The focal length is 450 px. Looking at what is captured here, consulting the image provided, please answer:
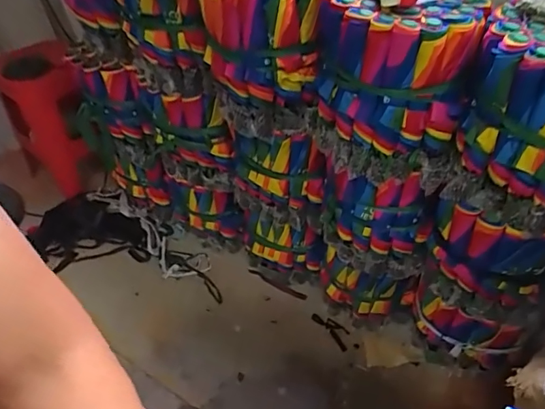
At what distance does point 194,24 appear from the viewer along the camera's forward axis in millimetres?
1072

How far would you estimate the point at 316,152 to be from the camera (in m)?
1.043

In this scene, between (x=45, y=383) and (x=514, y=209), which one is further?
(x=514, y=209)

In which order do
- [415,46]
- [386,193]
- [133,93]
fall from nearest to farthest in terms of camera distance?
1. [415,46]
2. [386,193]
3. [133,93]

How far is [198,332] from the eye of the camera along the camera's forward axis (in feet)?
4.530

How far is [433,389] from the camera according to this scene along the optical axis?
3.685 ft

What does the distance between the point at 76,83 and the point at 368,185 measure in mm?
1230

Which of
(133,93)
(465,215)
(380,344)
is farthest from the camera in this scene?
(133,93)

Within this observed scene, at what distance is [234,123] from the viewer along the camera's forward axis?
1.086 metres

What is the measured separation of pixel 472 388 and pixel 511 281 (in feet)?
1.355

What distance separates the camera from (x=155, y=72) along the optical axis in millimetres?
1220

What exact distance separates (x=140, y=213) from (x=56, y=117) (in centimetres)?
43.9

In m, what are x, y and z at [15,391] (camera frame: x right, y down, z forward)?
(-0.151, 0.111, 0.277)

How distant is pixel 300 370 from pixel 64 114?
122.3cm

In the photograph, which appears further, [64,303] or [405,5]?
[405,5]

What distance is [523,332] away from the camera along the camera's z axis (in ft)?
3.016

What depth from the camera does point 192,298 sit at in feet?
4.823

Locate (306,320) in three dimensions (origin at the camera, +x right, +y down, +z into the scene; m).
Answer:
(0.104, 0.354, 1.340)

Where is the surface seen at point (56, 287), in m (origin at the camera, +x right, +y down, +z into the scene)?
(-0.134, 0.053, 0.296)

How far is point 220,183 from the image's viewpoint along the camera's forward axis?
1.365 meters

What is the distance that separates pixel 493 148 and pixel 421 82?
0.161 metres

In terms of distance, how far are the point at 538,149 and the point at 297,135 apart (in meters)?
0.522

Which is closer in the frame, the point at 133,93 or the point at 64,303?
the point at 64,303
